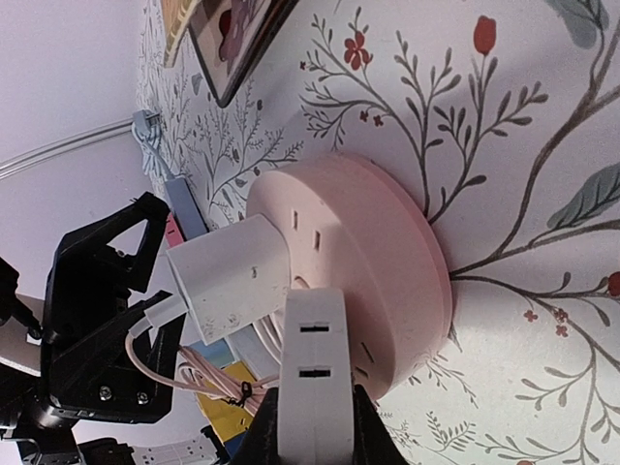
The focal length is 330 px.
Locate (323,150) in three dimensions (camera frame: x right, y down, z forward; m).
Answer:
(0.005, -0.033, 0.136)

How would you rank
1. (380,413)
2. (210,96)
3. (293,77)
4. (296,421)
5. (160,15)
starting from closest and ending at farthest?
(296,421) < (293,77) < (380,413) < (210,96) < (160,15)

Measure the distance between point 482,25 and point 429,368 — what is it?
0.125 m

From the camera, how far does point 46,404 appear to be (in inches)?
4.49

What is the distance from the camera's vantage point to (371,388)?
3.95 inches

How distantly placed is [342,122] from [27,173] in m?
0.902

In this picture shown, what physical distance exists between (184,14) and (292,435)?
0.136 meters

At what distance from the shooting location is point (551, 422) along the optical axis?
0.254 feet

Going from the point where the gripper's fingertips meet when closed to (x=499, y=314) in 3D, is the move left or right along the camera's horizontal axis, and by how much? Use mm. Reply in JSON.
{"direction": "right", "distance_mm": 57}

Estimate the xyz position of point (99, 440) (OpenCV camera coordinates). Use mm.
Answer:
(-328, 324, 366)

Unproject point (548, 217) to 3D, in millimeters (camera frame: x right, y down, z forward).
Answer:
(59, -3, 67)

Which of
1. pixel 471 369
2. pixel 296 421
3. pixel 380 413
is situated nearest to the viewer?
pixel 296 421

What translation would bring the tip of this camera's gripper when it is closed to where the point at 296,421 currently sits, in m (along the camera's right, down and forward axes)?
(-0.005, -0.010, -0.029)

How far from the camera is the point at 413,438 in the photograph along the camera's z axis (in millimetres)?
153

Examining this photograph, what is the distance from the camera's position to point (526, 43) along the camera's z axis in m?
0.056

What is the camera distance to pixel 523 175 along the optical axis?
0.070 m

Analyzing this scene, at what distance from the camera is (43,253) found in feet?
2.070

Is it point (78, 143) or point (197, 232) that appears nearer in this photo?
point (197, 232)

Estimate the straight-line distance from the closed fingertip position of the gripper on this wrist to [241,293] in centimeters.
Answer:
4.8

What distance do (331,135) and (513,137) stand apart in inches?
2.92

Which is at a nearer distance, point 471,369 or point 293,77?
point 471,369

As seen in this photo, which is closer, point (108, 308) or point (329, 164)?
point (329, 164)

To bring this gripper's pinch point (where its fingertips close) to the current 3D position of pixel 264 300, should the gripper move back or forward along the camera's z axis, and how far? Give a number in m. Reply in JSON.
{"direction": "forward", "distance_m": 0.034}

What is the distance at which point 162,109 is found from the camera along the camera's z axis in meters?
0.386

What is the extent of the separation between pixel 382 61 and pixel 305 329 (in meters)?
0.084

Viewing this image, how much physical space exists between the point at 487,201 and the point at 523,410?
0.075 meters

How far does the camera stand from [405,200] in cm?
10.0
